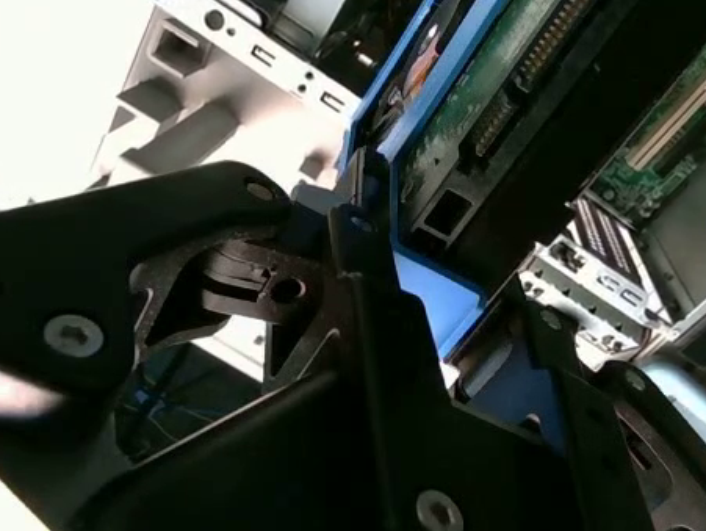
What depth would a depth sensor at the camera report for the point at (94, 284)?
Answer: It's 8.0 centimetres away.
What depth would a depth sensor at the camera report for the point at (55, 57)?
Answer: It's 48.8 centimetres away.
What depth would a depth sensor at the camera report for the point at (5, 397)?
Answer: It's 6.8 centimetres away.
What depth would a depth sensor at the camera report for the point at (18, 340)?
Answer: It's 6.9 centimetres away.
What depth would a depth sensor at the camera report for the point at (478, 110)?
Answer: It's 12.6 centimetres away.
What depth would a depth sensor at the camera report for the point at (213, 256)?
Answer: It's 11.2 centimetres away.
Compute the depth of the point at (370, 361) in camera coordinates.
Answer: The camera is 8.3 centimetres from the point at (370, 361).
